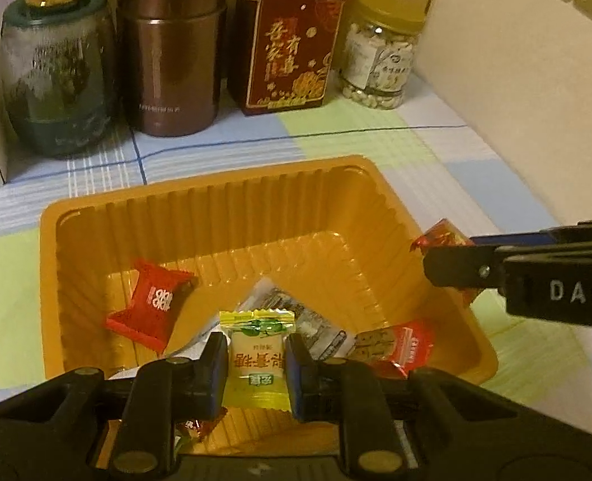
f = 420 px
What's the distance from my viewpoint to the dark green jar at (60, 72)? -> About 30.7 centimeters from the camera.
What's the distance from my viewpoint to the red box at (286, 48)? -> About 42.2 centimeters from the camera.
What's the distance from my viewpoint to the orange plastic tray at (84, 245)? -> About 28.2 centimeters from the camera.
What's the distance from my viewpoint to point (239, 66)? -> About 44.4 centimeters from the camera.
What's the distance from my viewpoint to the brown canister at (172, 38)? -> About 35.1 centimeters from the camera.
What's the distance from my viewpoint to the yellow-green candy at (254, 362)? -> About 15.0 centimeters from the camera.
